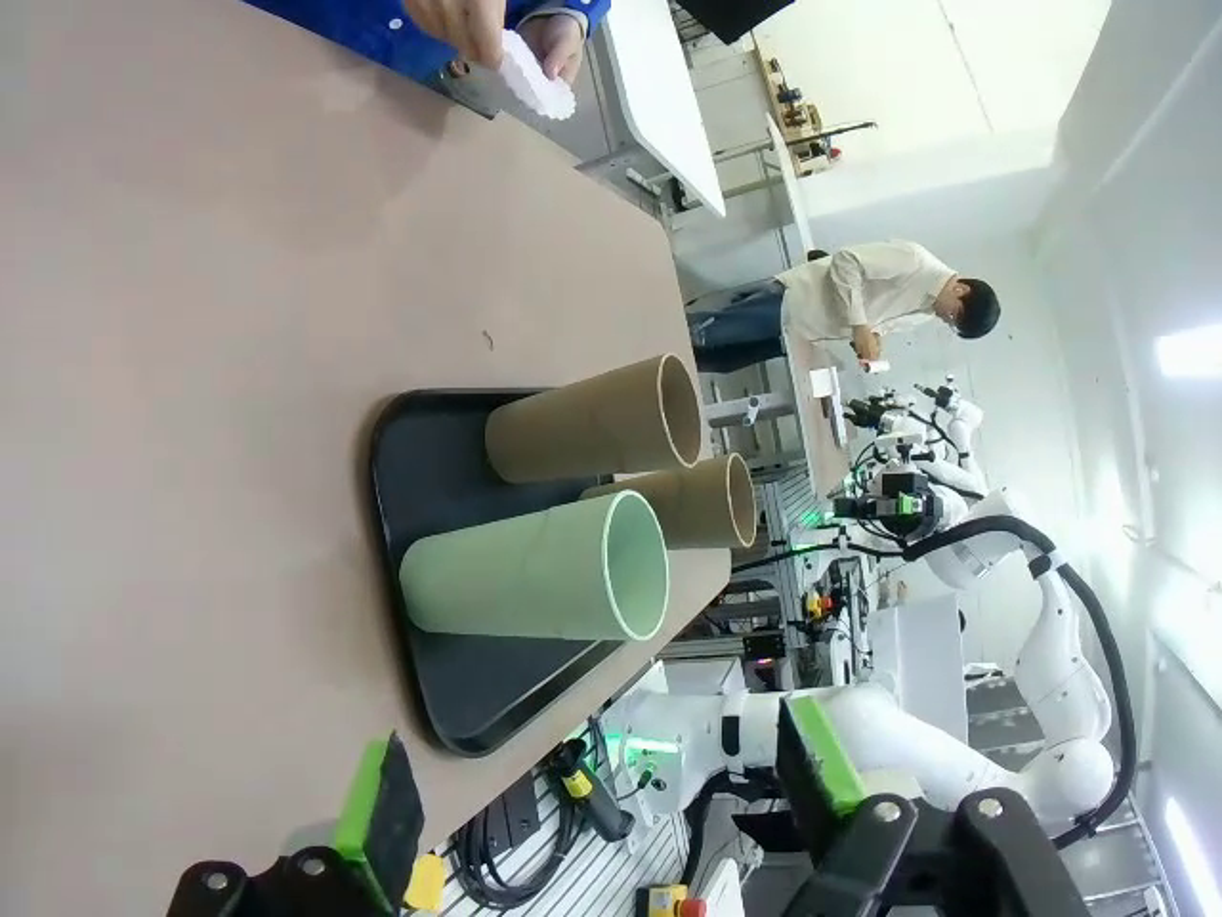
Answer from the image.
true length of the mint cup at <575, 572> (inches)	6.7
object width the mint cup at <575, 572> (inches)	2.9
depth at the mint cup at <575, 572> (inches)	14.3
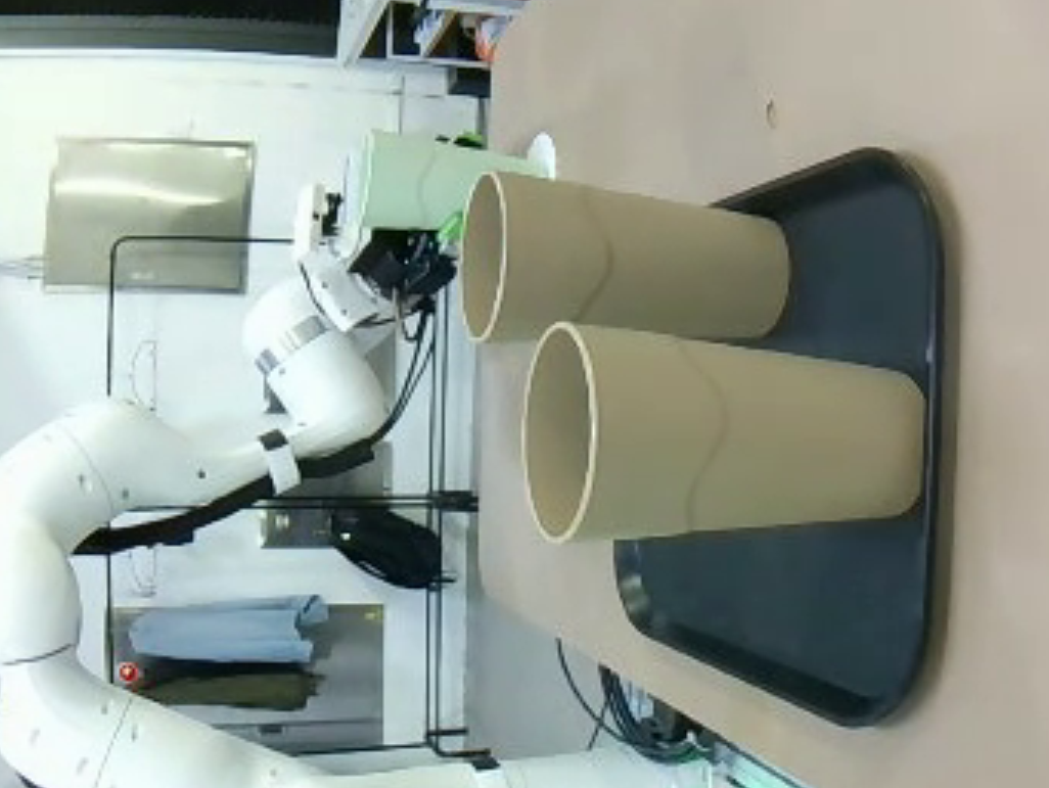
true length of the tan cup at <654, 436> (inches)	6.6
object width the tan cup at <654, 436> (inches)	2.8
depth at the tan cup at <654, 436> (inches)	15.7
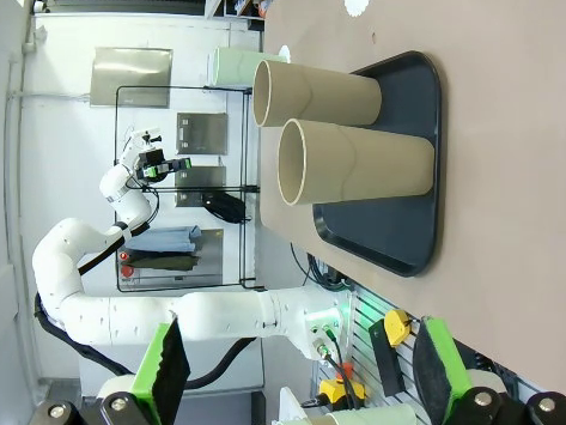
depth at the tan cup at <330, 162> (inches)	15.7
